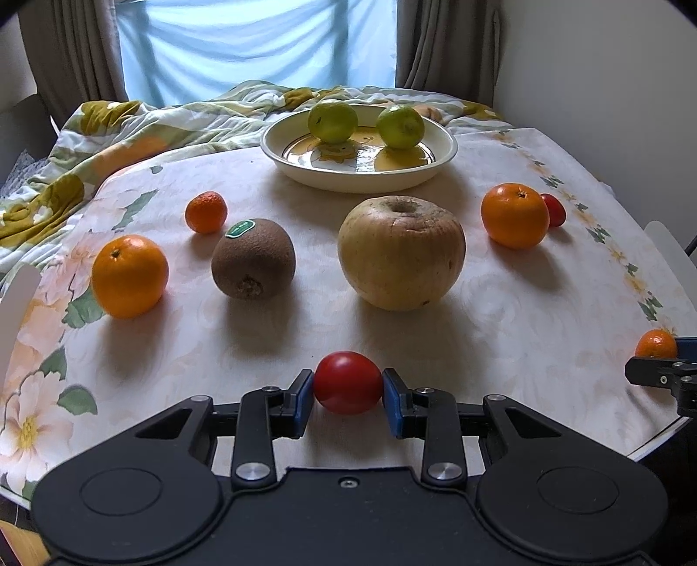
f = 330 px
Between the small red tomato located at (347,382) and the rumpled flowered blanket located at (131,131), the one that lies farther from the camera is the rumpled flowered blanket.
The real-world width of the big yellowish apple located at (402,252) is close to 6.9cm.
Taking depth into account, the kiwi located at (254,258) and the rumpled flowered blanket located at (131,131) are 91.5cm apart.
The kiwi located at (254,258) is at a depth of 17.4cm.
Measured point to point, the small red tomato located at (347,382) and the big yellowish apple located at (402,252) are 6.7cm apart.
